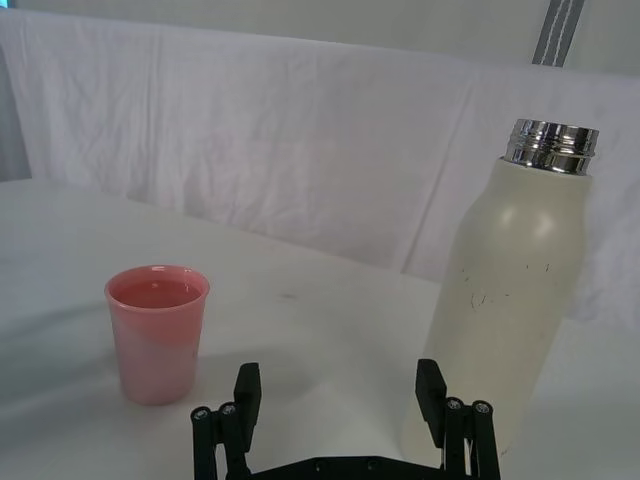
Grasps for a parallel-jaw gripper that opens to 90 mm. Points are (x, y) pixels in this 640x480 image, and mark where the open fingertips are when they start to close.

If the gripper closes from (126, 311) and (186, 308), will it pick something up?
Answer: No

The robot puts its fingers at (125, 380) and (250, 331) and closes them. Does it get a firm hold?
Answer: No

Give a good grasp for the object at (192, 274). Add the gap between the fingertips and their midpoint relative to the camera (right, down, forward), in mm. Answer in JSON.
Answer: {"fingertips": [[89, 326], [222, 316]], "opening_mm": 89, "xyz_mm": [-118, 54, 281]}

